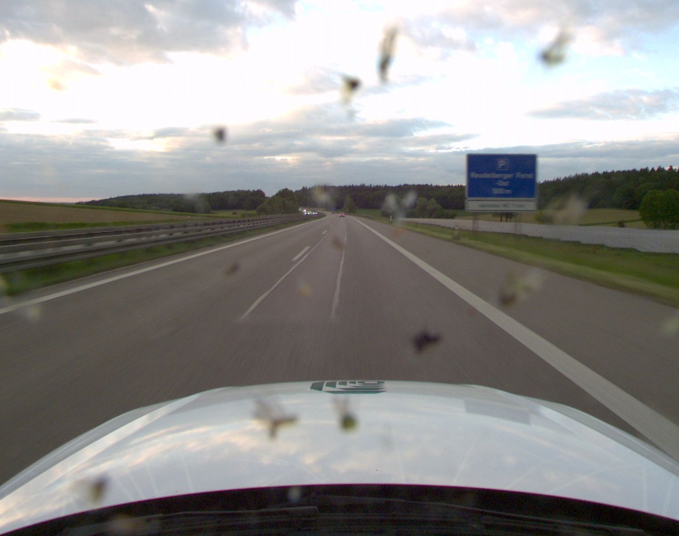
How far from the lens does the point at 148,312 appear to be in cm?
719

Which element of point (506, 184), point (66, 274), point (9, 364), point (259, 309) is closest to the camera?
point (9, 364)

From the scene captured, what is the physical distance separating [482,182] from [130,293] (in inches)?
821

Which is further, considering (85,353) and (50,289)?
(50,289)

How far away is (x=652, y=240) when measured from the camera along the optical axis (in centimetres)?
7937

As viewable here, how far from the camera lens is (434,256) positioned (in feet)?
49.1

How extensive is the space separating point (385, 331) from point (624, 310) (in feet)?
12.5

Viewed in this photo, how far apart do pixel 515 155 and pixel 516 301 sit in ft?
64.9

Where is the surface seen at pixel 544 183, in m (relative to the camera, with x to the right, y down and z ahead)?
(11.41, -4.68, 24.81)

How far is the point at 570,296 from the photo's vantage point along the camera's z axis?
7.85 m

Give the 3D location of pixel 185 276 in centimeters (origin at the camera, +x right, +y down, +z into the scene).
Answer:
(-375, 16, 1120)

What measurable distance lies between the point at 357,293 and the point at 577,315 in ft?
11.9

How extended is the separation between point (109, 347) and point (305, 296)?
11.6ft

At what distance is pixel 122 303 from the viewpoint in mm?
7981

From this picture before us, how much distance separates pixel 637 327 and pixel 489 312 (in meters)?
1.82

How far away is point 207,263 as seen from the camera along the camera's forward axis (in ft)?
46.1

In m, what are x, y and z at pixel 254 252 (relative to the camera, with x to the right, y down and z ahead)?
(-3.35, -0.67, 17.94)

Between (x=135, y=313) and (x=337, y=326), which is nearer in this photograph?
(x=337, y=326)

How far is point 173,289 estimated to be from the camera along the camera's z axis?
9262 millimetres

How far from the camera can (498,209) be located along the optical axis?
25.3 m

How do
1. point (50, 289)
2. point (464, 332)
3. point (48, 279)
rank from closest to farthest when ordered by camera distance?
point (464, 332), point (50, 289), point (48, 279)

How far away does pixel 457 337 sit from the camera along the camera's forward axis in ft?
18.3

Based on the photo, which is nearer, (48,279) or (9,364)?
(9,364)
